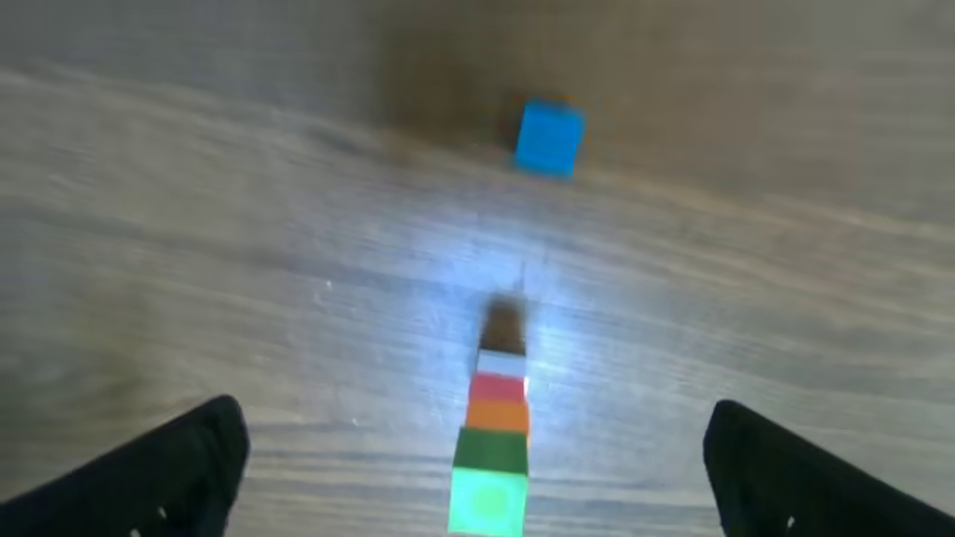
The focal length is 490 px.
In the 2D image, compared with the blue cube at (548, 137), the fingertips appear lower.
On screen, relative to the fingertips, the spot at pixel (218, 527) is lower.
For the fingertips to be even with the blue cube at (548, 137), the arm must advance 5.6 in.
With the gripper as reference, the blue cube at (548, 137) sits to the right.
